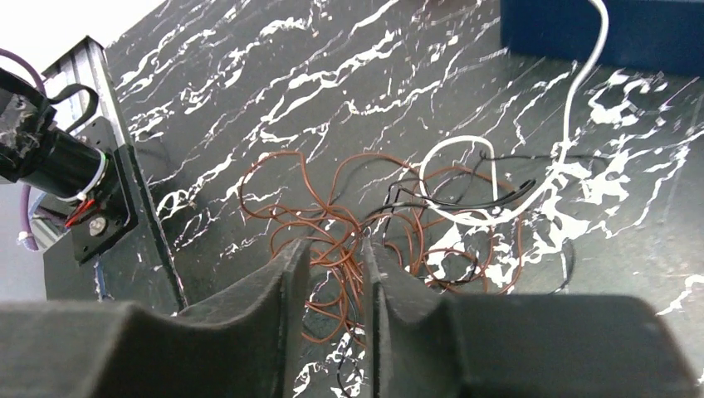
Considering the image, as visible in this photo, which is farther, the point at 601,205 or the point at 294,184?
the point at 294,184

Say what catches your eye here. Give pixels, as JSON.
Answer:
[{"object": "tangled cables", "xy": [390, 215]}]

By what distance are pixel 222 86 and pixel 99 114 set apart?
19.9 centimetres

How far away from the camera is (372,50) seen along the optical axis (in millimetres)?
332

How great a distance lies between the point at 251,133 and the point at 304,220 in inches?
4.68

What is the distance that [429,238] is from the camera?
235mm

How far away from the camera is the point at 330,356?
22.5 cm

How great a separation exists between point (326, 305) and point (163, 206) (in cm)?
20.2

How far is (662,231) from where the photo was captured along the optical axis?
19.1cm

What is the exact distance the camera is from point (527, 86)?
25.9cm

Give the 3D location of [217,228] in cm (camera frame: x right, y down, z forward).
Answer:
(-11.4, 2.2, 30.4)

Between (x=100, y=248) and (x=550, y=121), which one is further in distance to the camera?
(x=100, y=248)

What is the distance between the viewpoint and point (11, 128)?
0.960 feet

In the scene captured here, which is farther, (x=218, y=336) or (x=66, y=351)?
(x=218, y=336)

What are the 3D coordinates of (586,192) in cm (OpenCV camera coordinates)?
(14.0, -0.6, 21.3)

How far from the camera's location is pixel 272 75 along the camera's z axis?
36.8 centimetres

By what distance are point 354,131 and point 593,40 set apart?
17.5 cm

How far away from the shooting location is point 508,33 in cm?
26.6
